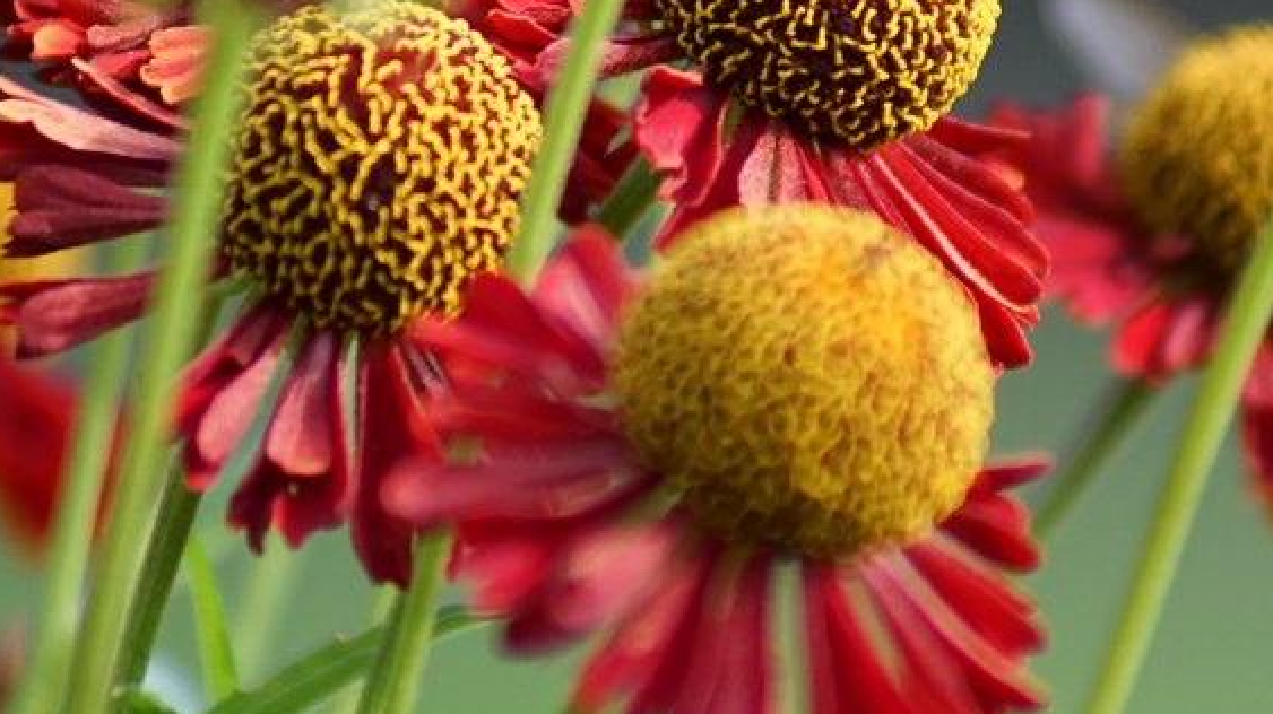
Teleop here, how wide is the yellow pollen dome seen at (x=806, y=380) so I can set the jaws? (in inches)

Roughly 0.7 inches.

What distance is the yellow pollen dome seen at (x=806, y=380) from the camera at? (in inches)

Roughly 8.1 inches.

